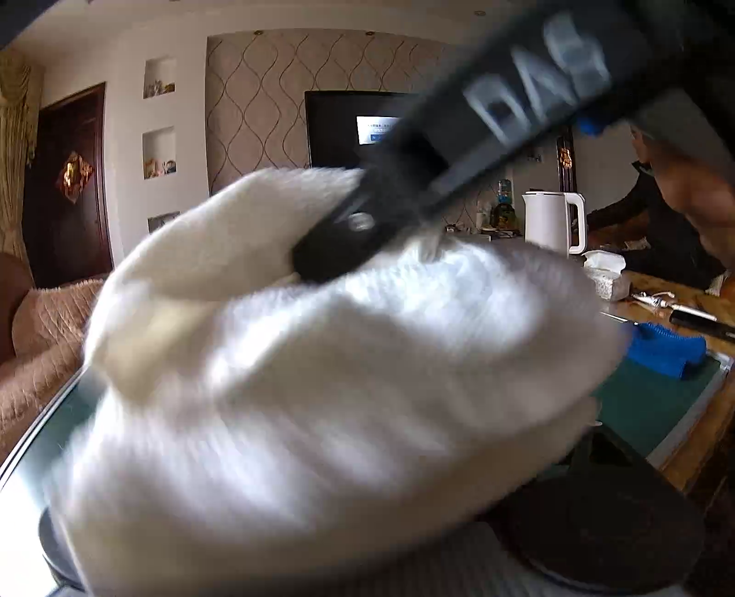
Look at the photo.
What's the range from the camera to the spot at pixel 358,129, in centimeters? 208.7
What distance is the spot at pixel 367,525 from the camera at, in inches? 2.0
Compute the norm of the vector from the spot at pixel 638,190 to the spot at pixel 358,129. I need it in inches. 70.1
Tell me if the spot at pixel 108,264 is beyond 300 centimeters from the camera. no
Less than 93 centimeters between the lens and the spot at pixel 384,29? no
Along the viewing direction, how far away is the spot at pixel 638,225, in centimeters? 133.2
